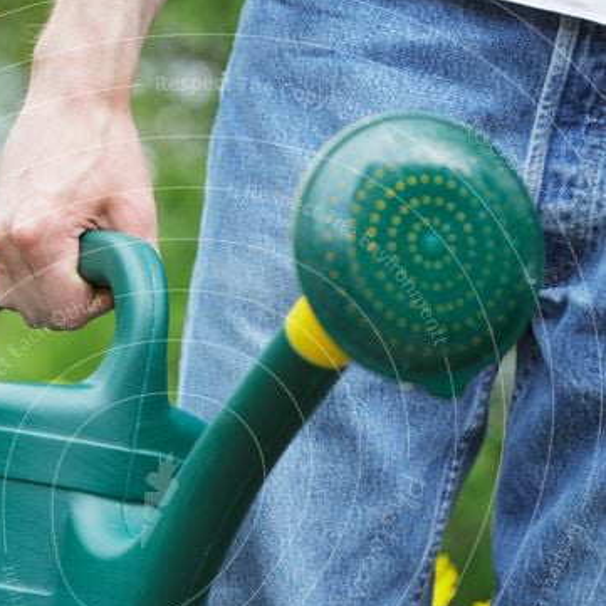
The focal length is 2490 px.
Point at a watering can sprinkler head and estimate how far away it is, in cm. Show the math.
Pixel: (415, 249)
Edges: (371, 121), (462, 386)
Size in pixels = √((462 - 371)² + (386 - 121)²) = 280 px
True size ≈ 11.8 cm
Distance from the camera = focal length × true size / size in pixels = 2490 × 11.8 / 280 = 104.9 cm
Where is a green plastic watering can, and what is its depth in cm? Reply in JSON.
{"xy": [86, 559], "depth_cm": 120.3}
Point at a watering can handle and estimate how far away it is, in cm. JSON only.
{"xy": [98, 267], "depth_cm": 123.5}
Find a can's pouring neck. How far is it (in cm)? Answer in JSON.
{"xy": [150, 596], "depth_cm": 118.4}
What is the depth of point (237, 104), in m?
1.281
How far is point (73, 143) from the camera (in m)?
1.225
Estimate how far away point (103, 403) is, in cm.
121.4
